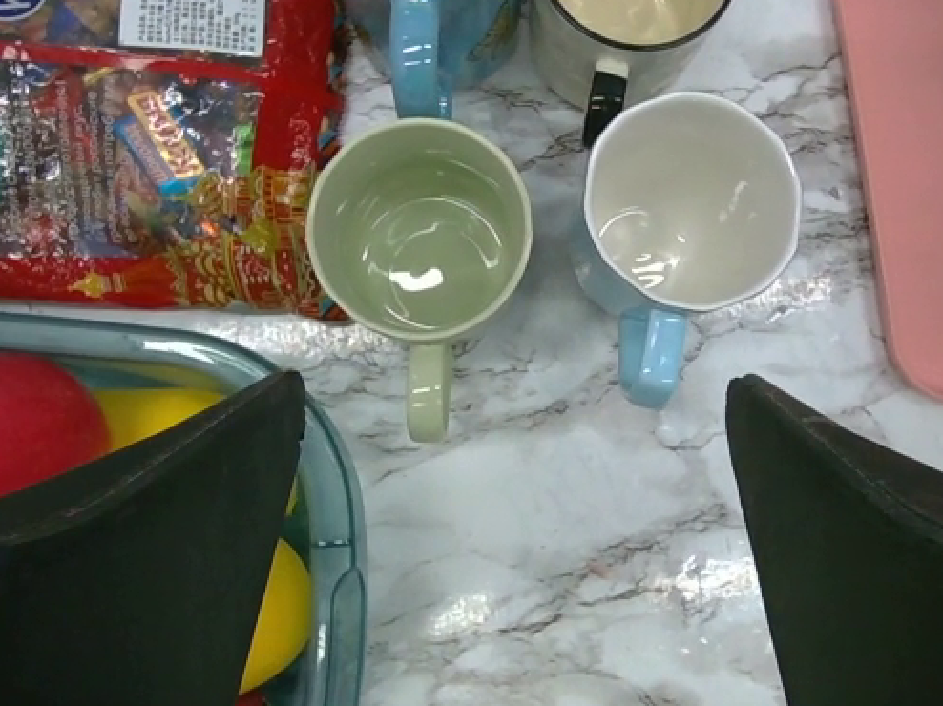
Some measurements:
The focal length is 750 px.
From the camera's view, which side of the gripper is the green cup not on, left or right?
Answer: right
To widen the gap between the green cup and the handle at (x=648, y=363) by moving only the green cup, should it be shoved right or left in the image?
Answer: left
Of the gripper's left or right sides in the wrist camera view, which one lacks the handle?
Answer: left
